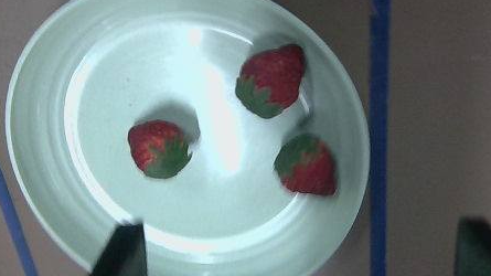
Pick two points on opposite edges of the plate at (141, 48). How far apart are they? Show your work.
Real size ≈ 19.5 cm
Edges: (20, 55), (353, 222)
Apparent size = √((353 - 20)² + (222 - 55)²) = 373 px
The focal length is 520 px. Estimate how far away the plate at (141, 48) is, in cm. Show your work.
Distance from the camera = focal length · real size / apparent size = 520 · 19.5 / 373 = 27.2 cm
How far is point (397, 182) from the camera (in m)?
0.291
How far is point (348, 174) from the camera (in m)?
0.276
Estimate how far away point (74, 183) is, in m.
0.301
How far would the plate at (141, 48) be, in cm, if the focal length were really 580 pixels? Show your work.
Distance from the camera = focal length · real size / apparent size = 580 · 19.5 / 373 = 30.3 cm
